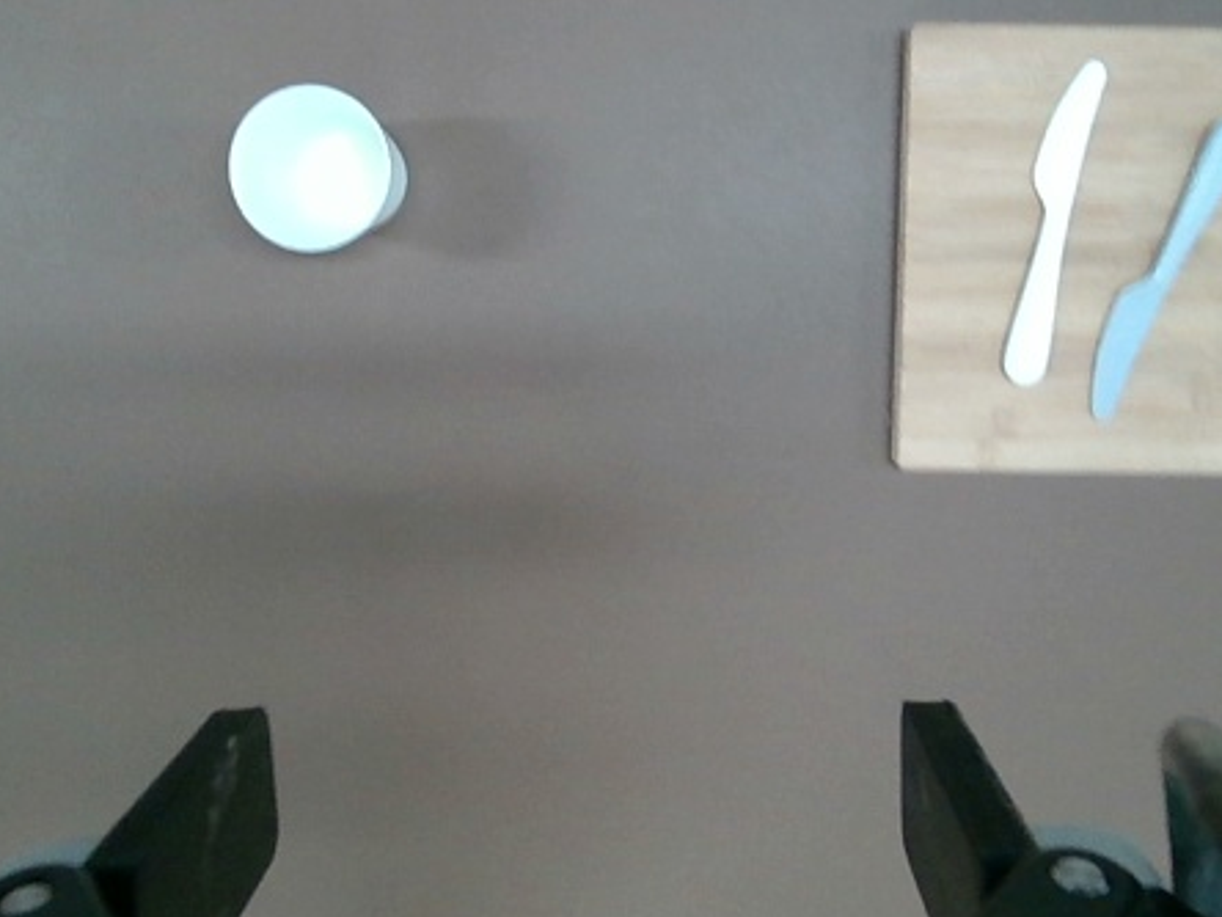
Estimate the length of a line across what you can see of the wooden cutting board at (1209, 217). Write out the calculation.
Physical span ~ 23.7 cm
Opposite edges: (1205, 469), (1213, 31)
Span in pixels = sqrt((1213 - 1205)**2 + (469 - 31)**2) = 438 px
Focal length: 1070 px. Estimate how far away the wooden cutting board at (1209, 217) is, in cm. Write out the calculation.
Distance = focal length * physical span / span in pixels = 1070 * 23.7 / 438 = 57.9 cm
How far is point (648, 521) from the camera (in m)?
0.598
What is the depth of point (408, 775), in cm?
61.0
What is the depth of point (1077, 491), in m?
0.595
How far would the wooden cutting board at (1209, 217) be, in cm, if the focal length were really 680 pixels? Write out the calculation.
Distance = focal length * physical span / span in pixels = 680 * 23.7 / 438 = 36.8 cm
